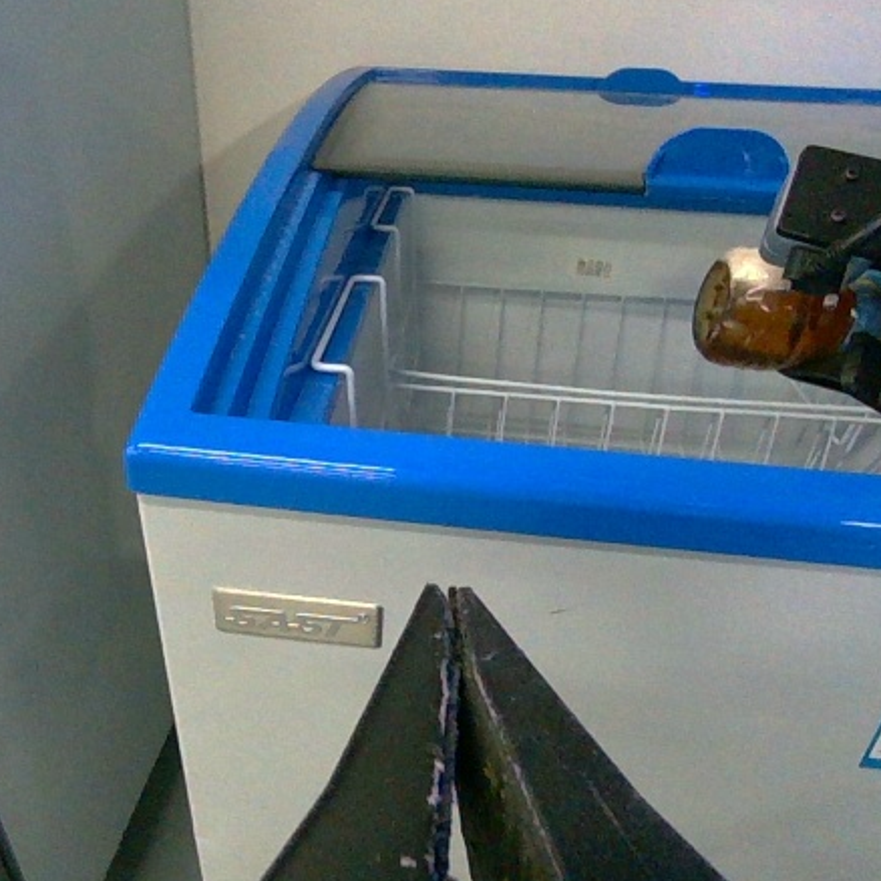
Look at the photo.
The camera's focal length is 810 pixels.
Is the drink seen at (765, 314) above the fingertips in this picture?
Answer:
yes
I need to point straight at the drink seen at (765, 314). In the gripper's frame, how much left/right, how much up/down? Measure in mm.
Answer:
155 millimetres to the right / 49 millimetres down
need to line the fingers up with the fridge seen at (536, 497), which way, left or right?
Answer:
right
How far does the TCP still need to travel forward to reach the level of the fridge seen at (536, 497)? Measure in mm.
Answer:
158 millimetres
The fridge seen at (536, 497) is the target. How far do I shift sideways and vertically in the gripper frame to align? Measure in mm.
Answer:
49 millimetres to the right / 88 millimetres down
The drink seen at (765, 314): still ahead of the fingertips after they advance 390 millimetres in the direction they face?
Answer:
no
